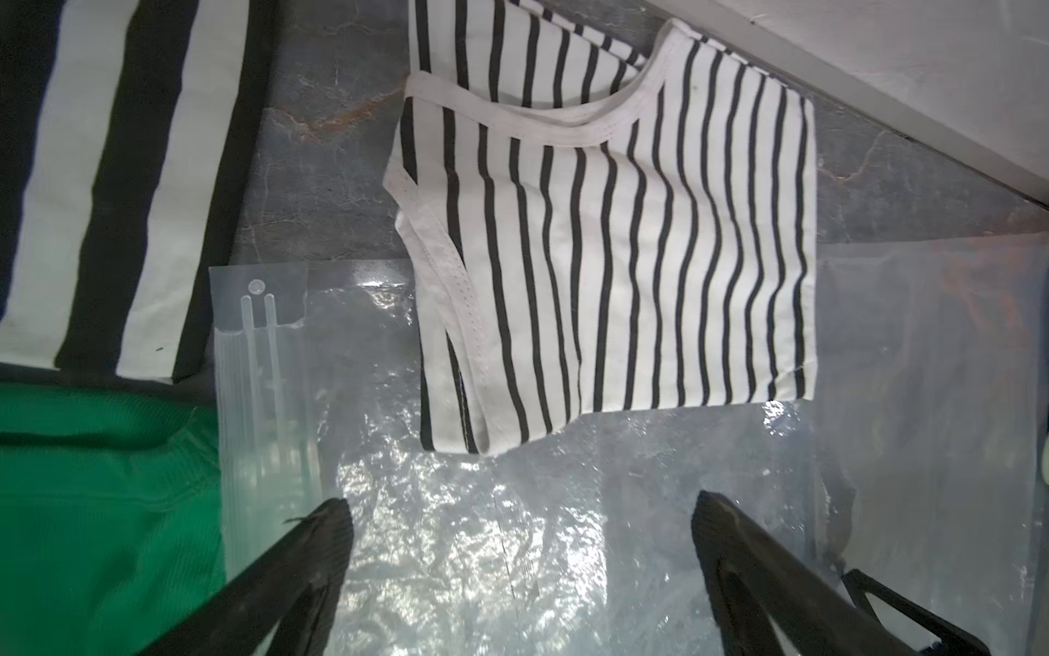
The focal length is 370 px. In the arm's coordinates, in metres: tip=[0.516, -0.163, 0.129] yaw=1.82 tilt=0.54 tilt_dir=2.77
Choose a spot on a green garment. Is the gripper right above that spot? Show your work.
Green garment: at (111, 540)
Where the gripper would land: (462, 422)
Gap right in the picture ≈ -0.140 m
Gap up in the picture ≈ -0.036 m
Picture right, in the arm's axes = (cos(yaw), sin(yaw)) = (cos(1.82), sin(1.82)) = (-0.247, 0.969)
Picture up, in the arm's axes = (-sin(yaw), cos(yaw)) = (-0.969, -0.247)
Move = gap right × picture right + gap up × picture up = -0.140 × (-0.247, 0.969) + (-0.036) × (-0.969, -0.247) = (0.069, -0.127) m
Target = tip + move = (0.516, -0.163) + (0.069, -0.127) = (0.585, -0.290) m
Distance to move = √(0.069² + (-0.127)²) = 0.145 m
Lined up (within 0.02 m)? 0.145 ≥ 0.02, so no
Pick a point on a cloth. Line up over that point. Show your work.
Cloth: at (602, 192)
Where the gripper would land: (462, 422)
Gap right in the picture ≈ 0.080 m
Gap up in the picture ≈ 0.113 m
Picture right, in the arm's axes = (cos(yaw), sin(yaw)) = (cos(1.82), sin(1.82)) = (-0.247, 0.969)
Picture up, in the arm's axes = (-sin(yaw), cos(yaw)) = (-0.969, -0.247)
Move = gap right × picture right + gap up × picture up = 0.080 × (-0.247, 0.969) + 0.113 × (-0.969, -0.247) = (-0.129, 0.050) m
Target = tip + move = (0.516, -0.163) + (-0.129, 0.050) = (0.387, -0.113) m
Distance to move = √((-0.129)² + 0.050²) = 0.138 m
Lined up before the move (within 0.02 m)? 0.138 ≥ 0.02, so no
